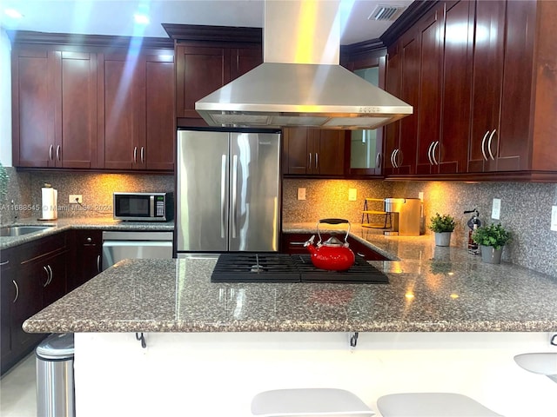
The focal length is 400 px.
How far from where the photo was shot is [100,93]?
3.62 metres

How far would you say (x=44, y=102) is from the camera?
358 centimetres

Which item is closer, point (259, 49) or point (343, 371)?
point (343, 371)

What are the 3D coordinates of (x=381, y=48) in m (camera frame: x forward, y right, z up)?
(3.38, 0.87, 1.36)

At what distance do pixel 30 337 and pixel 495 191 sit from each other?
3.31m

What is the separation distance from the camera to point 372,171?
351cm

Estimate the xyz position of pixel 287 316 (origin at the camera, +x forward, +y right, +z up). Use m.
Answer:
(1.23, 0.03, -0.34)

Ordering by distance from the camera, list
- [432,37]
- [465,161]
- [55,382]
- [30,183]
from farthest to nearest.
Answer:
[30,183] > [432,37] > [465,161] > [55,382]

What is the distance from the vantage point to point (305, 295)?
145cm

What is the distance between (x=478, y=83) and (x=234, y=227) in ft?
6.65

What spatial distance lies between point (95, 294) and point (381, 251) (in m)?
1.70

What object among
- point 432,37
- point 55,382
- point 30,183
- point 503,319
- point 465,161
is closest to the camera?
point 503,319

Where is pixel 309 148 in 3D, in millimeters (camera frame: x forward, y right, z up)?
(3617, 280, 540)

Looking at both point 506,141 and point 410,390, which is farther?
point 506,141

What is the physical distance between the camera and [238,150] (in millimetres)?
3223

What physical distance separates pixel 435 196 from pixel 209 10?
2.22 meters

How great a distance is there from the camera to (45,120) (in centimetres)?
359

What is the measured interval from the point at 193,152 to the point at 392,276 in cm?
201

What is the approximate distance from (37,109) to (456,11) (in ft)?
11.3

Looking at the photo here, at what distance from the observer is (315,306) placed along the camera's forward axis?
1.33 meters

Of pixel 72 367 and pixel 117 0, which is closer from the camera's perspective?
pixel 72 367

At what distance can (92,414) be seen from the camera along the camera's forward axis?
141 cm

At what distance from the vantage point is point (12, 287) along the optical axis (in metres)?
2.63
